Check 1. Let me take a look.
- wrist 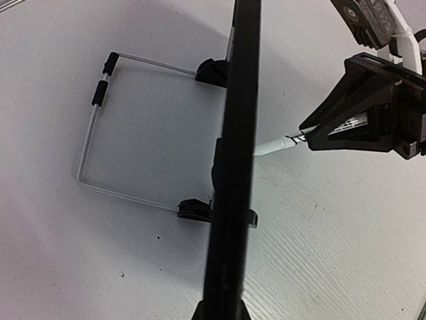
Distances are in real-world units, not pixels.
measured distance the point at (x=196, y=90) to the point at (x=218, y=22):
5.0 inches
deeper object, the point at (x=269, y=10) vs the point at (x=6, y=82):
The point at (x=269, y=10)
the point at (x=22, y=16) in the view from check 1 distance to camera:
11.2 inches
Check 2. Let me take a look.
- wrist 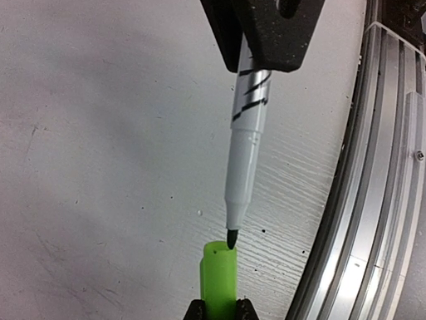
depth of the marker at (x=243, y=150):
3.1 inches
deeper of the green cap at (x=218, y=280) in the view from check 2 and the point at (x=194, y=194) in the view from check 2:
The point at (x=194, y=194) in the view from check 2
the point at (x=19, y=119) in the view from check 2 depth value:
8.1 inches
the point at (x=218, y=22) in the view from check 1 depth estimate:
14.3 inches
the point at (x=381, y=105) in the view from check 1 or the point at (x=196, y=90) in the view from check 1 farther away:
The point at (x=196, y=90) in the view from check 1
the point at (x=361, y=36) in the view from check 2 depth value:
11.6 inches
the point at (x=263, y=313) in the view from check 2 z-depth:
7.4 inches
